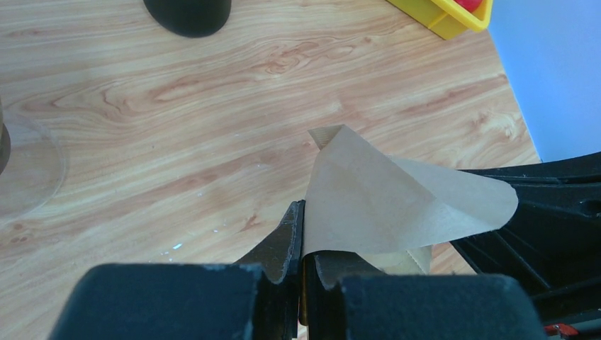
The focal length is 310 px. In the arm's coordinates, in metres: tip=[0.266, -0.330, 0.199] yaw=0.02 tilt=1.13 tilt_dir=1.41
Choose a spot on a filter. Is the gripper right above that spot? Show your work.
Filter: at (397, 206)
Going straight down, the gripper lands at: (303, 208)
Error right in the image ≈ 0.018 m
Error up in the image ≈ -0.002 m
Image right, in the arm's axes = (cos(yaw), sin(yaw)) = (cos(0.02), sin(0.02)) = (1.000, 0.020)
Image up, in the arm's axes = (-sin(yaw), cos(yaw)) = (-0.020, 1.000)
Move = error right × image right + error up × image up = 0.018 × (1.000, 0.020) + (-0.002) × (-0.020, 1.000) = (0.018, -0.002) m
Goal = tip + move = (0.266, -0.330) + (0.018, -0.002) = (0.284, -0.332) m
Length of the move = √(0.018² + (-0.002)²) = 0.018 m
Lined up (within 0.02 m)? 0.018 < 0.02, so yes
